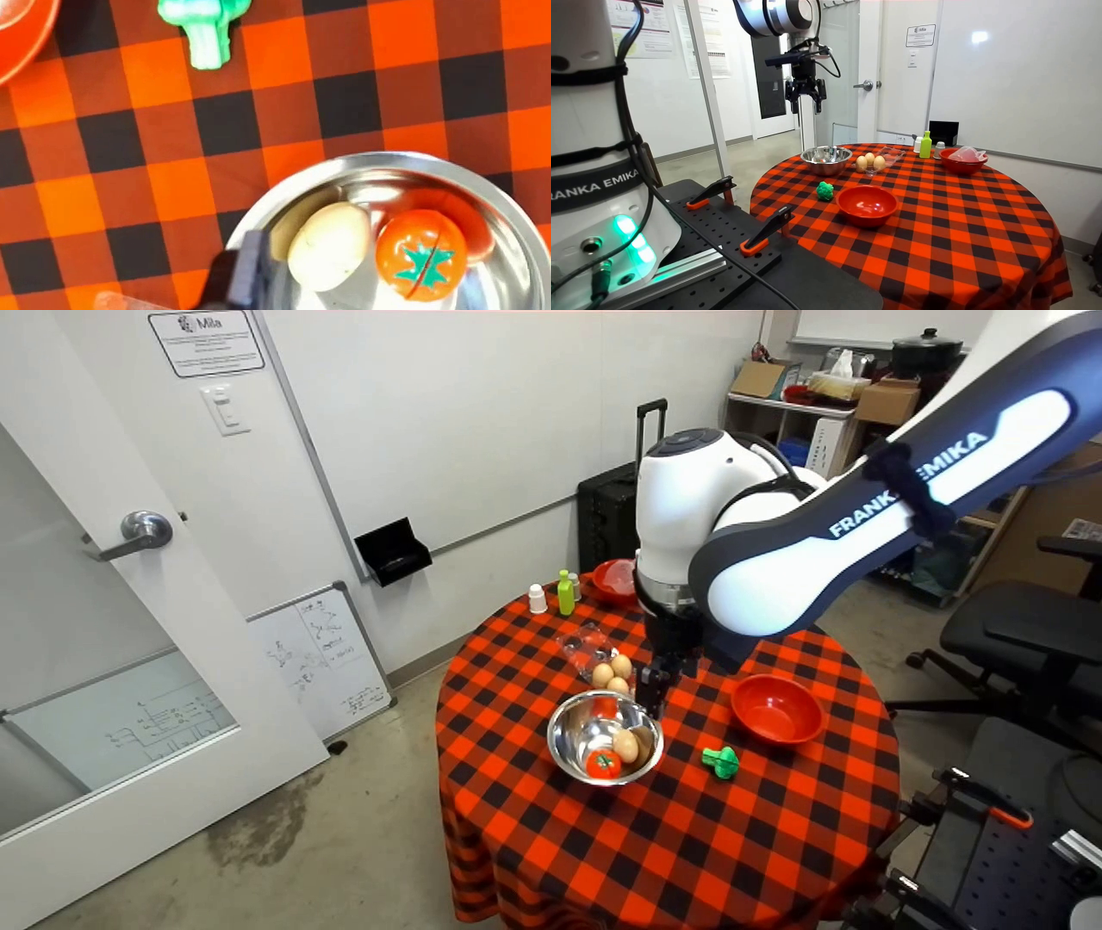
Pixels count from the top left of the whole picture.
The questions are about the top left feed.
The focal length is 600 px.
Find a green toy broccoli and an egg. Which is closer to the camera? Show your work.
Green toy broccoli: at (205, 13), depth: about 33.1 cm
Egg: at (330, 248), depth: about 38.0 cm
Compare the depths: 33.1 < 38.0
Answer: green toy broccoli
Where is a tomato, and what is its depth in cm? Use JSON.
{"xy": [421, 255], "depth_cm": 36.9}
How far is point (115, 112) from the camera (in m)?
0.40
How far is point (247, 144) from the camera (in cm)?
40.3
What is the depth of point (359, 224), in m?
0.38
